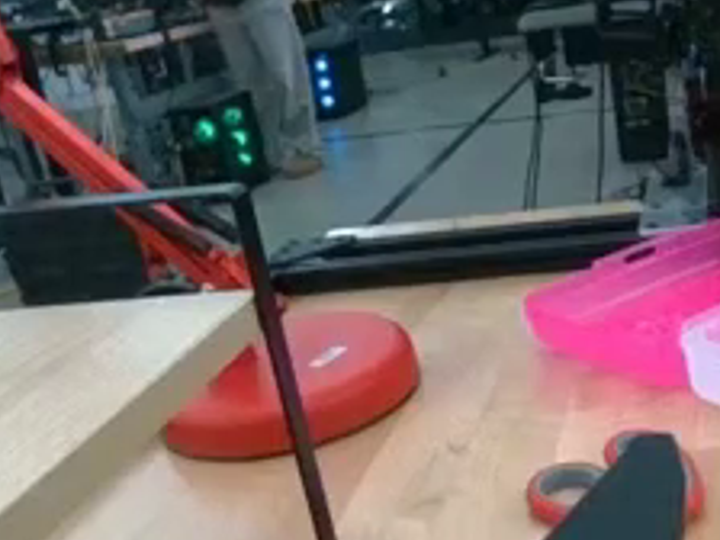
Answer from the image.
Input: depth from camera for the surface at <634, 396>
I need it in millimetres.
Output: 531 mm.
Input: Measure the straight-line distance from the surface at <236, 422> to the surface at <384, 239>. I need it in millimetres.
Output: 328 mm.
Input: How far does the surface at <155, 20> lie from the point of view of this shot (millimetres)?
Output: 4979 mm.
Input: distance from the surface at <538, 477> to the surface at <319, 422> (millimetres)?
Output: 137 mm.
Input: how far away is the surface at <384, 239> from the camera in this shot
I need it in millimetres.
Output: 863 mm.
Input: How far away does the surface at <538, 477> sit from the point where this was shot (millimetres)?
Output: 464 mm.
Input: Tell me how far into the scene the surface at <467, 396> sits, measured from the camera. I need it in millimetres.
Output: 579 mm.
